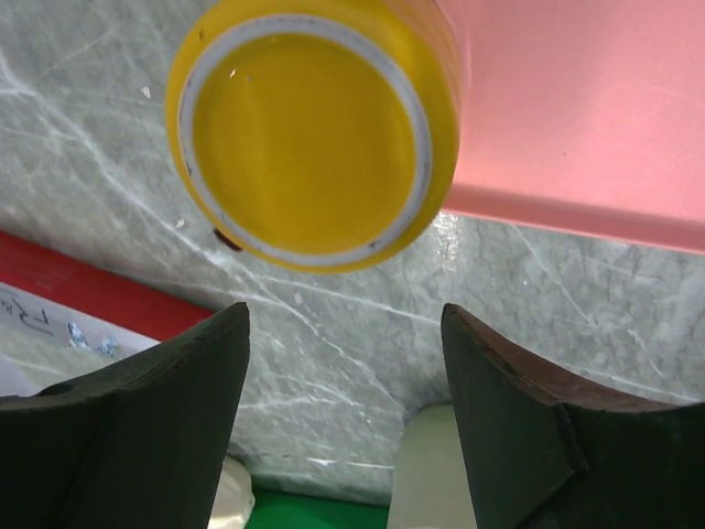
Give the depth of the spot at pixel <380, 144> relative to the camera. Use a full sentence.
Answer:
From where the picture was taken, the spot at pixel <380, 144> is about 11.0 cm away.
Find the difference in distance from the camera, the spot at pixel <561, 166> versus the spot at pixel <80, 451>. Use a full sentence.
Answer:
The distance from the camera to the spot at pixel <561, 166> exceeds that to the spot at pixel <80, 451> by 12.9 cm.
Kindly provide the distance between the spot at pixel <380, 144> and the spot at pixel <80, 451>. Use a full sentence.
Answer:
The 3D distance between the spot at pixel <380, 144> and the spot at pixel <80, 451> comes to 8.7 cm.
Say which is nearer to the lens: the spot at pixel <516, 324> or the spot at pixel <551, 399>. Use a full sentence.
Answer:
Between the spot at pixel <516, 324> and the spot at pixel <551, 399>, the one closer to the camera is the spot at pixel <551, 399>.
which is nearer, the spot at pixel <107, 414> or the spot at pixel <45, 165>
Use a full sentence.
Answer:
Measured from the camera, the closer of the spot at pixel <107, 414> and the spot at pixel <45, 165> is the spot at pixel <107, 414>.
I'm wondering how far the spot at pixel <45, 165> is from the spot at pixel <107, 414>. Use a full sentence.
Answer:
The distance separating the spot at pixel <107, 414> and the spot at pixel <45, 165> is roughly 24.8 cm.
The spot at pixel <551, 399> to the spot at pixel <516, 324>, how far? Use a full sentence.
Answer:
The distance separating the spot at pixel <551, 399> and the spot at pixel <516, 324> is roughly 19.3 cm.
